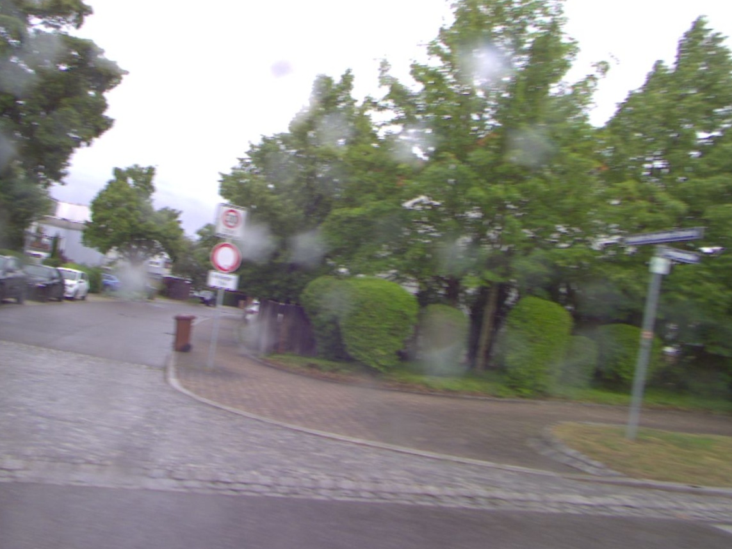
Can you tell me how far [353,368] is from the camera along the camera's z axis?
48.9ft

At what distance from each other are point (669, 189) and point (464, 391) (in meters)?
6.94

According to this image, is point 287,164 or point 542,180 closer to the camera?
point 542,180

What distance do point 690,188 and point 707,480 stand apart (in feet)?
31.1

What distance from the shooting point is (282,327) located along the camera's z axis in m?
17.5

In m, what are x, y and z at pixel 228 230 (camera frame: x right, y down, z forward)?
(-2.88, -0.87, 13.00)

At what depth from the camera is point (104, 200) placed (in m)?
44.1

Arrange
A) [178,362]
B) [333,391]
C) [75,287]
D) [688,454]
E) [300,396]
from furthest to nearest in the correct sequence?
[75,287] → [178,362] → [333,391] → [300,396] → [688,454]

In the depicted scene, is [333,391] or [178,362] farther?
[178,362]

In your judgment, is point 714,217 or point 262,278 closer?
point 714,217

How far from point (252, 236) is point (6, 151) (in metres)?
9.41

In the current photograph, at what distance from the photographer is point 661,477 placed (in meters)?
7.51

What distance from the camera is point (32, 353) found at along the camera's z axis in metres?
10.6

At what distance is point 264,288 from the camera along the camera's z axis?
21.0m

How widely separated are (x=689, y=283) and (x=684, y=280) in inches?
4.2

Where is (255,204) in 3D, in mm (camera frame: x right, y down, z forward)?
(-3703, -2255, 20922)

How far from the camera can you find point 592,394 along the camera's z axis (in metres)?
15.0

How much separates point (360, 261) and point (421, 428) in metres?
8.45

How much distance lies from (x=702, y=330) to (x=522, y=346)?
7.51 meters

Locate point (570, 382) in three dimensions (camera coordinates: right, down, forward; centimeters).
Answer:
(486, 252, 1603)

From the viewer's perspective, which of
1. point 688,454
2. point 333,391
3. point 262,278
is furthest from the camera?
point 262,278

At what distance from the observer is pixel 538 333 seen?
14161mm

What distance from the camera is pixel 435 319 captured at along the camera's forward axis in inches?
581
